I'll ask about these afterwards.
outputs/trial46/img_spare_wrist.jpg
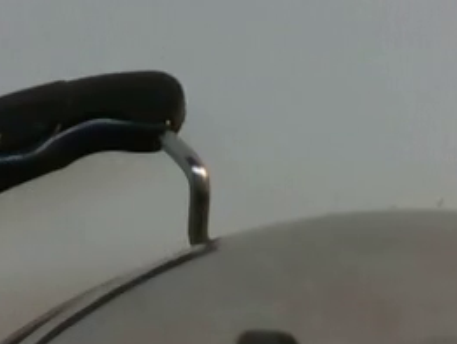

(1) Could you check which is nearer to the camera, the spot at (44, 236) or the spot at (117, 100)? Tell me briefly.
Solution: The spot at (117, 100).
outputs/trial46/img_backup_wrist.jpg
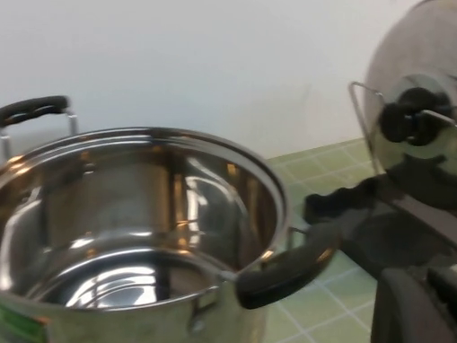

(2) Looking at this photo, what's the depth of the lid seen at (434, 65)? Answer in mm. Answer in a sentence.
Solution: The depth is 550 mm.
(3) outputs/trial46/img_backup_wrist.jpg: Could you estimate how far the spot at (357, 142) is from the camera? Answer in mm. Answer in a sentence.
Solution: The camera is 827 mm from the spot at (357, 142).
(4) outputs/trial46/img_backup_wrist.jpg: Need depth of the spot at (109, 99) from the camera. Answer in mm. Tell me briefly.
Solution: Estimated at 609 mm.
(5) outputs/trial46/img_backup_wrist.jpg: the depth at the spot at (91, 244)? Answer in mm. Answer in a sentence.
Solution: It's roughly 526 mm from the lens.
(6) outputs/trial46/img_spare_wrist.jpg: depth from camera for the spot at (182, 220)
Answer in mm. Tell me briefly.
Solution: Estimated at 404 mm.
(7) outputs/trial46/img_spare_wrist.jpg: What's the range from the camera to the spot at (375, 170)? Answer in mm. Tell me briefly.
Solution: Around 420 mm.
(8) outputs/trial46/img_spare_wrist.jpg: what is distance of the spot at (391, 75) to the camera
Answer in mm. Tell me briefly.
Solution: Looks like 395 mm.
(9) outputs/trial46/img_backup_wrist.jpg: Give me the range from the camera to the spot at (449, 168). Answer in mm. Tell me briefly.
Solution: Around 561 mm.
